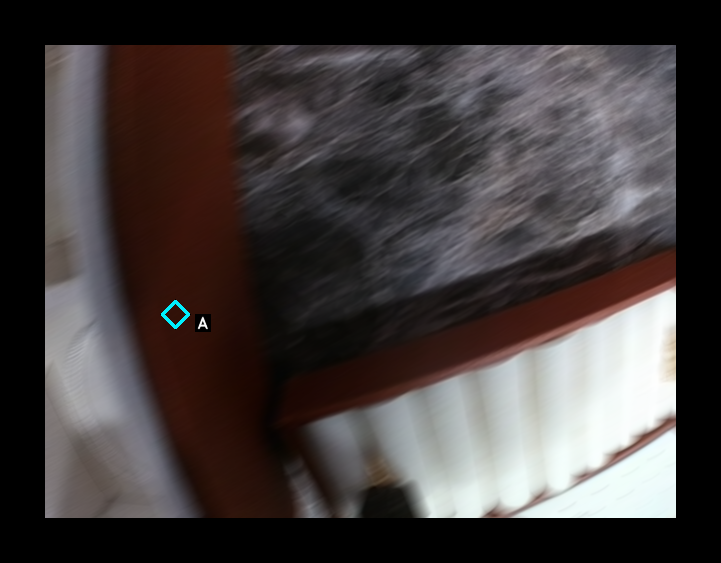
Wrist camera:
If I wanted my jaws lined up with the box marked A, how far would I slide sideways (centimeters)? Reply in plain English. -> It's 3.3cm left.
